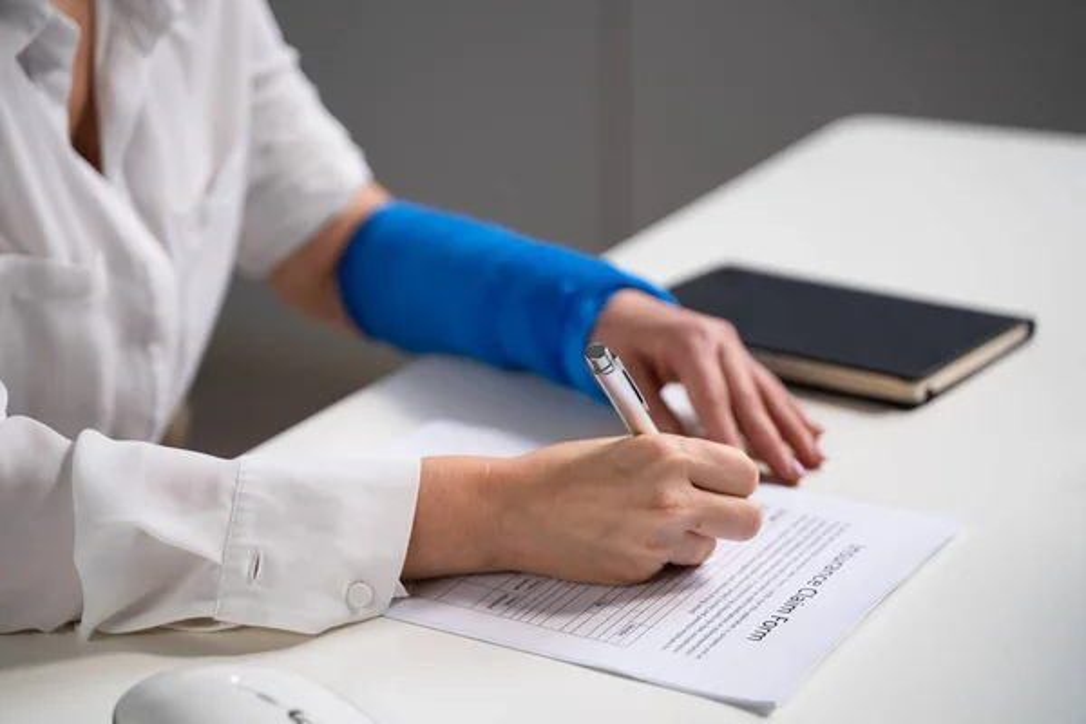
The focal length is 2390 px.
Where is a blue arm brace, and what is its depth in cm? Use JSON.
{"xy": [476, 292], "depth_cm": 125.4}
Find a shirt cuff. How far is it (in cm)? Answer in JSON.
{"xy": [315, 542], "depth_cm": 98.4}
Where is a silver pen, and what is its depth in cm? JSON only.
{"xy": [619, 390], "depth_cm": 99.6}
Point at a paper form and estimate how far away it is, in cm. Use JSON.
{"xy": [695, 607], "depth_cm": 97.4}
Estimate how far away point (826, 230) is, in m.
1.425
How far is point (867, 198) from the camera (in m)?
1.484
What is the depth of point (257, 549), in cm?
97.8
